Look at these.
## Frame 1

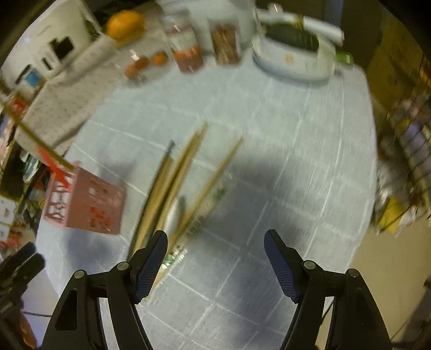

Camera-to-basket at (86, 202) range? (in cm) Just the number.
14.6
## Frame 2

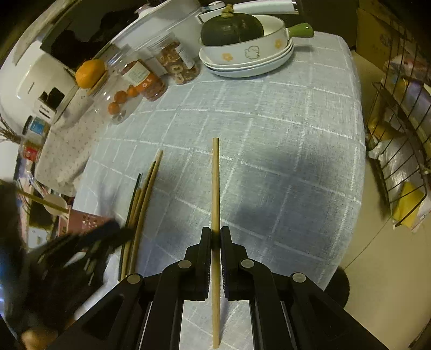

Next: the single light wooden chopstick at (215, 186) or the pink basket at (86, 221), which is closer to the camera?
single light wooden chopstick
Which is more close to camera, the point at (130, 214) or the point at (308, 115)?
point at (308, 115)
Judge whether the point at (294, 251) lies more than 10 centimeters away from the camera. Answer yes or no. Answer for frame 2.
Yes.
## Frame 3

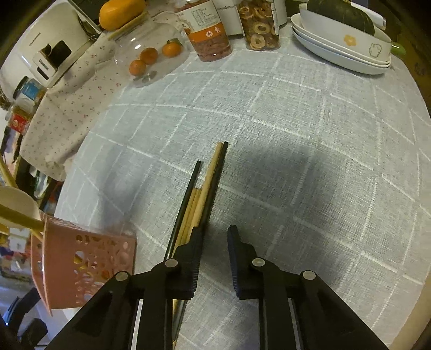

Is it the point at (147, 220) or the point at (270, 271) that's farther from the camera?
point at (147, 220)
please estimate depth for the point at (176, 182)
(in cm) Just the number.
15.2
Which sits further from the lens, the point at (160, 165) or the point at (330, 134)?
point at (160, 165)
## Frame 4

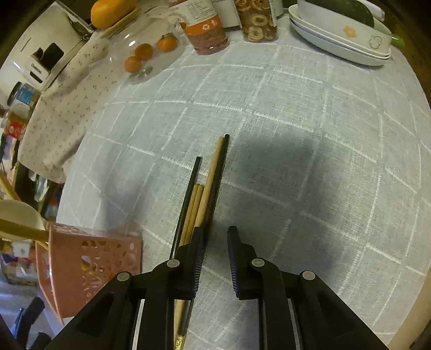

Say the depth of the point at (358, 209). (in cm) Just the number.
9.6
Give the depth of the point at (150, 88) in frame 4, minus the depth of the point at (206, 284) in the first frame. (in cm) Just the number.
3.6
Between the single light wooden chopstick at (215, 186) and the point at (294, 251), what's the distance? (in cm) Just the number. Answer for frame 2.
10.4
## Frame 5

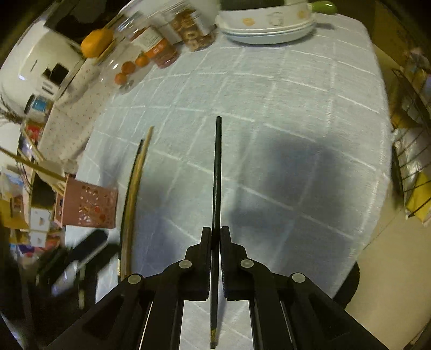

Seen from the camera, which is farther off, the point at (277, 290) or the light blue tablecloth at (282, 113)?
light blue tablecloth at (282, 113)
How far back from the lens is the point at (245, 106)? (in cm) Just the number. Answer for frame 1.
23.2
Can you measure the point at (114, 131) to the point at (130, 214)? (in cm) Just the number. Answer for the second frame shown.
25.7
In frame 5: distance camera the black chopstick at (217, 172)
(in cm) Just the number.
12.9
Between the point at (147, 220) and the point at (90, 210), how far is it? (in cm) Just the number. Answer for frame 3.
12.0
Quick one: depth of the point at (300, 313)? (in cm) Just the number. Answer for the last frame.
4.6
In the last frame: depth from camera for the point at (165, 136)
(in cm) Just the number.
21.8
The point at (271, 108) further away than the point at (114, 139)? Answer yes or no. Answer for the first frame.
No.
